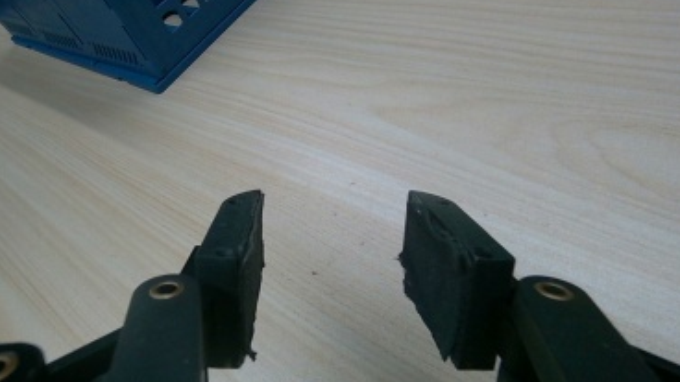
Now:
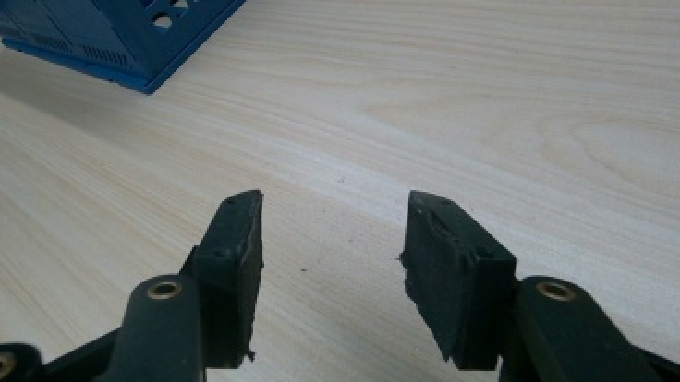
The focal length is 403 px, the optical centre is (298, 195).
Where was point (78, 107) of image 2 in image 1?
[88, 106]
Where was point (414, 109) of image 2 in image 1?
[427, 112]
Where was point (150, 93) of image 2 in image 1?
[159, 92]
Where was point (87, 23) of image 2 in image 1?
[98, 21]
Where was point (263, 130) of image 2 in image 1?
[273, 131]
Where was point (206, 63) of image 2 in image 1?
[215, 63]
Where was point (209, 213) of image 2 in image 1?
[215, 213]
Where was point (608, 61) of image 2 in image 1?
[625, 66]
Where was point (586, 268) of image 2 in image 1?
[602, 276]
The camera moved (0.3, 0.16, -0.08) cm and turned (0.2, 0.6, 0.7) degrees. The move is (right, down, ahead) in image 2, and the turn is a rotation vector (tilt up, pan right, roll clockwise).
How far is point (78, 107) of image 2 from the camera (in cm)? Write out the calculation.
Same point in image 1: (88, 106)
Lens distortion: small
With the camera's turn undone = (88, 106) rotated by (-0.2, -0.6, -0.7) degrees = (82, 110)
Disparity in x = 82 - 78 = 4 px, too small to triangulate
Depth: about 28.1 cm
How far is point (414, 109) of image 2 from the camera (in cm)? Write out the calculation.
Same point in image 1: (427, 112)
Lens distortion: small
With the camera's turn undone = (427, 112) rotated by (-0.2, -0.6, -0.7) degrees = (421, 112)
Disparity in x = 421 - 414 = 7 px, too small to triangulate
Depth: about 19.0 cm
